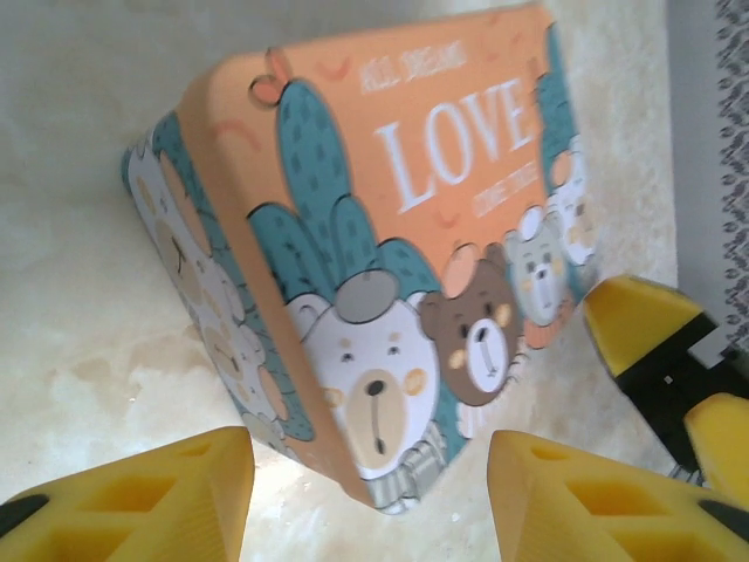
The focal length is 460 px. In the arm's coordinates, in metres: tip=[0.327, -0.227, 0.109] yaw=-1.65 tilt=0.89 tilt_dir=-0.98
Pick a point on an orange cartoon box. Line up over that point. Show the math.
Orange cartoon box: at (363, 201)
Spot straight below the gripper: (183, 390)
Error right in the picture ≈ 0.016 m
Error up in the picture ≈ 0.057 m
Picture right, in the arm's axes = (cos(yaw), sin(yaw)) = (cos(-1.65), sin(-1.65)) = (-0.079, -0.997)
Picture up, in the arm's axes = (-sin(yaw), cos(yaw)) = (0.997, -0.079)
Move = error right × picture right + error up × picture up = 0.016 × (-0.079, -0.997) + 0.057 × (0.997, -0.079) = (0.056, -0.020) m
Goal = tip + move = (0.327, -0.227) + (0.056, -0.020) = (0.383, -0.247) m
Length of the move = √(0.056² + (-0.020)²) = 0.059 m
Lined up to begin with (within 0.02 m)? 0.059 ≥ 0.02, so no
